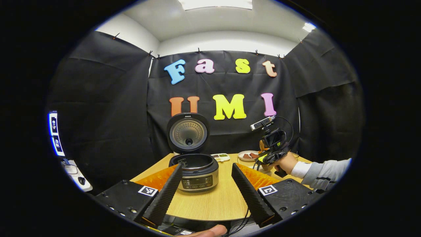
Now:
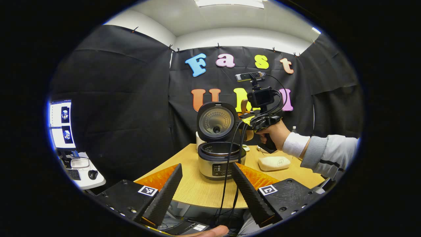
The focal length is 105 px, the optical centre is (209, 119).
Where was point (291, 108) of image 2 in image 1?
[274, 113]
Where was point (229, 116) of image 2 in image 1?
[201, 127]
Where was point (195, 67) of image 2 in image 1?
[173, 74]
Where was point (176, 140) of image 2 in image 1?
[157, 149]
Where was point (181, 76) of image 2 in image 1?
[159, 84]
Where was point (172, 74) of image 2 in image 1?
[150, 82]
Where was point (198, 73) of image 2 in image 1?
[177, 80]
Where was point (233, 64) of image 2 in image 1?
[212, 70]
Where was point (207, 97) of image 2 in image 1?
[185, 105]
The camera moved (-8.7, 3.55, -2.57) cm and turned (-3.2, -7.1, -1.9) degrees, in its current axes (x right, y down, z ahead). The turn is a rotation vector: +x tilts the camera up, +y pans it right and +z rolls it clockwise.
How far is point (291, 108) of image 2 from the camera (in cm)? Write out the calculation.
Same point in image 1: (274, 113)
Lens distortion: too large to triangulate
Estimated depth ≈ 88.5 cm
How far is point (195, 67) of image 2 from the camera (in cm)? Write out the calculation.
Same point in image 1: (173, 74)
Lens distortion: too large to triangulate
Estimated depth ≈ 106.1 cm
